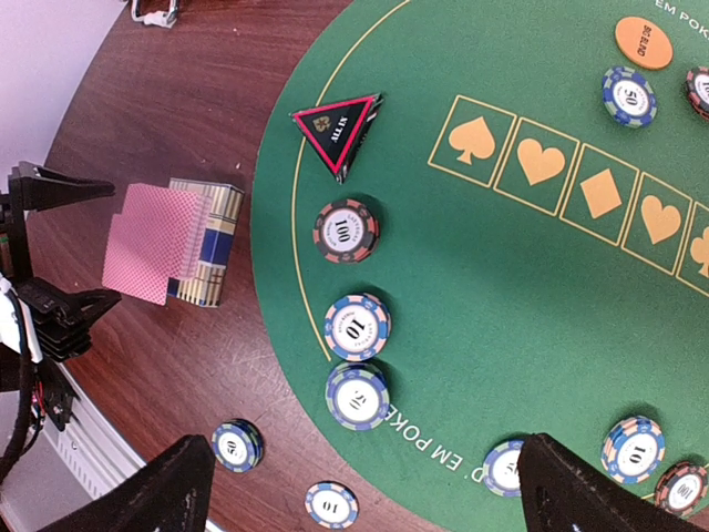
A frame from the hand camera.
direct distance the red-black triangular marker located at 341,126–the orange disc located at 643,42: 24.0 cm
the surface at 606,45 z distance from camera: 20.3 cm
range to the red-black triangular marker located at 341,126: 24.3 cm
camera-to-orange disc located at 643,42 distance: 19.0 cm
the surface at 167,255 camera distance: 24.7 cm
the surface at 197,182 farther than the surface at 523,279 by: 5.5 cm
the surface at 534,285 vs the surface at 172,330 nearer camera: the surface at 534,285
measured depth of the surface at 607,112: 20.1 cm
